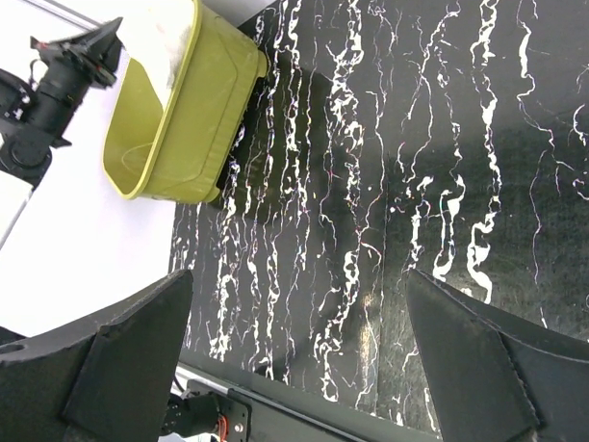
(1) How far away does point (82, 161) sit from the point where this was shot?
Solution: 81.9 centimetres.
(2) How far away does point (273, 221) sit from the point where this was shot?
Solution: 64.8 centimetres.
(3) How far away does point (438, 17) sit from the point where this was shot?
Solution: 47.9 centimetres.
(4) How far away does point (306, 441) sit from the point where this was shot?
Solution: 52.1 centimetres.
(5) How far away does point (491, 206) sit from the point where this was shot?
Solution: 39.5 centimetres.
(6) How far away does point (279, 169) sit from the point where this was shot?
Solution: 65.9 centimetres.
